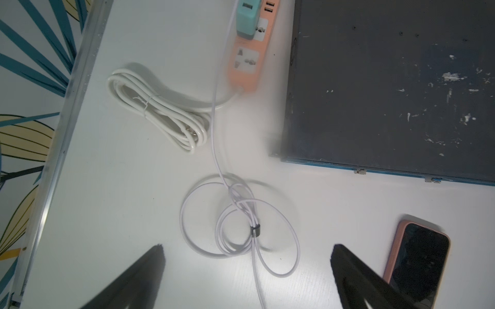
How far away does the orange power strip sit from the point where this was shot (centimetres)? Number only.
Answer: 26.0
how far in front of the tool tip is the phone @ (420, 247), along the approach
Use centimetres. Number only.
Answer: 11.5
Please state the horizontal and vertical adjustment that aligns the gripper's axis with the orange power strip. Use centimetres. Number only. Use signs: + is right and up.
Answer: (0.5, 10.1)
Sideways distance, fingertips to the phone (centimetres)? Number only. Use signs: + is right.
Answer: 26.9
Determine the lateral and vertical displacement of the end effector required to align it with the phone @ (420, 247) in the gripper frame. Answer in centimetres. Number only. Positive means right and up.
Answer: (26.9, -15.5)
